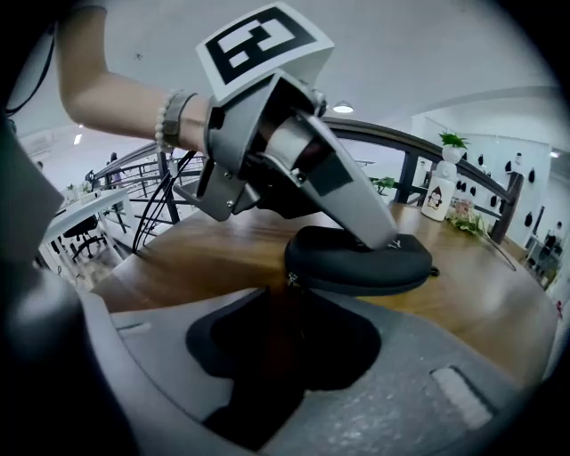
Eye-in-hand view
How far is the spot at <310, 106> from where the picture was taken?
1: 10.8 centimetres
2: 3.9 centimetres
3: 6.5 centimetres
3

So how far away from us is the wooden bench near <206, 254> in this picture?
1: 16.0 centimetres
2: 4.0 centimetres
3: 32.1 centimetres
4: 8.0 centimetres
1

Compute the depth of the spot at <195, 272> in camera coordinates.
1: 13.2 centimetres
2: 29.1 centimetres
1

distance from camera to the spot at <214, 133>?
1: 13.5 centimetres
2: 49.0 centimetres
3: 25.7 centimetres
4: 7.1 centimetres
4

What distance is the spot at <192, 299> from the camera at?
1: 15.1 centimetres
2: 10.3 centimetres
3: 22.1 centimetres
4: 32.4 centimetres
2

